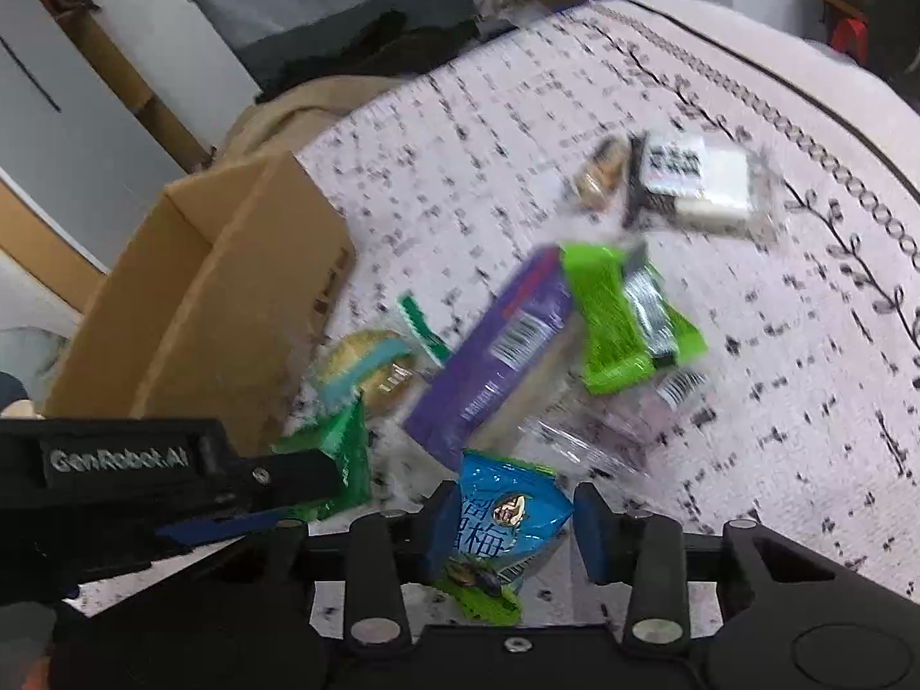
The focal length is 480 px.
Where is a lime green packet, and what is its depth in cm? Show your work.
Location: (631, 343)
Edges: (624, 251), (647, 379)
Apparent size = sqrt((647 - 624)^2 + (379 - 251)^2) = 130 px
Physical size ≈ 4.7 cm
Depth = focal length * physical size / apparent size = 480 * 4.7 / 130 = 17.4 cm
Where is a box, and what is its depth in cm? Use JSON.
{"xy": [206, 320], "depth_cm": 19.2}
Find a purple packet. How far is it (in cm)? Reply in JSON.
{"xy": [534, 308], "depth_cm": 19.4}
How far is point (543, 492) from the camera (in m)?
0.14
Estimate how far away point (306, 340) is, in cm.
26.5
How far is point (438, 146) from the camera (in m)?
0.33
